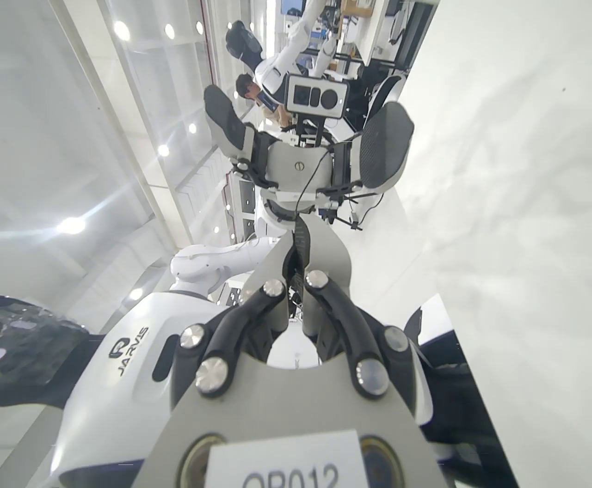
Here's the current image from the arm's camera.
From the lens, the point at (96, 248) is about 317.7 centimeters away.
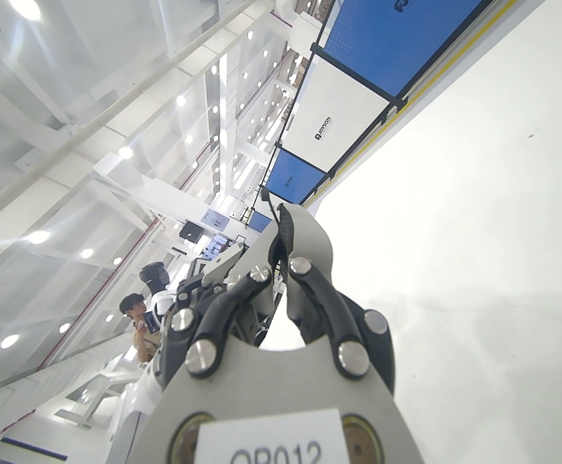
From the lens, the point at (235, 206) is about 571.0 centimeters away.
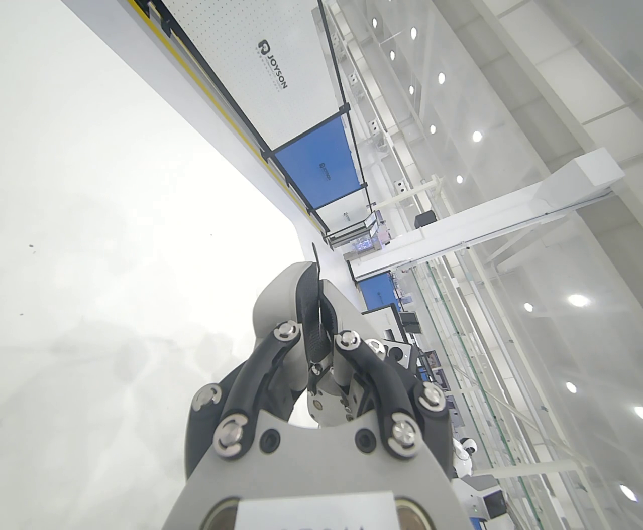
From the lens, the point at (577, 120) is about 223.6 centimeters away.
